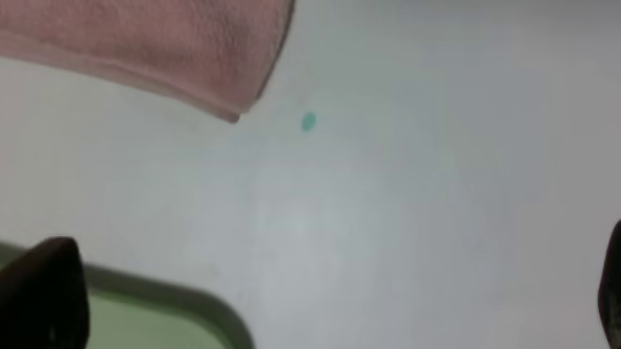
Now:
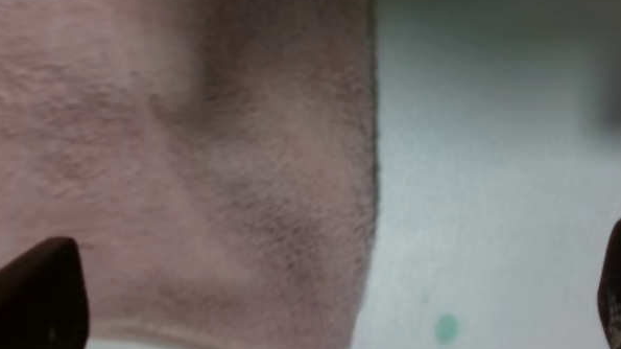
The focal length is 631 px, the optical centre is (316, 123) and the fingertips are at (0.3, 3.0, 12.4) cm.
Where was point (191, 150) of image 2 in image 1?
out of view
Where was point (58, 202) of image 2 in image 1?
out of view
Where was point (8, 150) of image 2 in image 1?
out of view
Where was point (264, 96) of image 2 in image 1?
out of view
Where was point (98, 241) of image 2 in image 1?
[109, 6]
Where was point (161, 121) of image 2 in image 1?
out of view
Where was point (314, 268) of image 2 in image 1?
[240, 50]
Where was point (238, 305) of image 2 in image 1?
[190, 59]
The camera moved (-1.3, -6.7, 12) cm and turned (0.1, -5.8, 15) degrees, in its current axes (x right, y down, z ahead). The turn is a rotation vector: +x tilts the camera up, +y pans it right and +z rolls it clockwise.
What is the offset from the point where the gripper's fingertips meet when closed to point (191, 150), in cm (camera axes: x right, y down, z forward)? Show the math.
Same point in image 1: out of view, so can't triangulate
Estimated depth ≈ 17.5 cm
Right of the camera = (x - centre x) · depth / focal length = (191 - 316) · 17.5 / 631 = -3.5 cm
Down from the camera = (y - centre y) · depth / focal length = (150 - 123) · 17.5 / 631 = 0.7 cm
From the fingertips = (right, down, depth) - fingertips = (-3.5, 0.7, 17.5) - (0.3, 3.0, 12.4) = (-3.8, -2.3, 5.1) cm
Would closing now pinch that exact spot? no
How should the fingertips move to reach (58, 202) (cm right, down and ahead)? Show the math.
Same point in image 1: out of view, so can't triangulate
Estimated depth ≈ 18.7 cm
Right of the camera ≈ -7.5 cm
Down from the camera ≈ 2.3 cm
From the fingertips = (right, down, depth) - fingertips = (-7.5, 2.3, 18.7) - (0.3, 3.0, 12.4) = (-7.8, -0.7, 6.3) cm
Would closing now pinch that exact spot? no
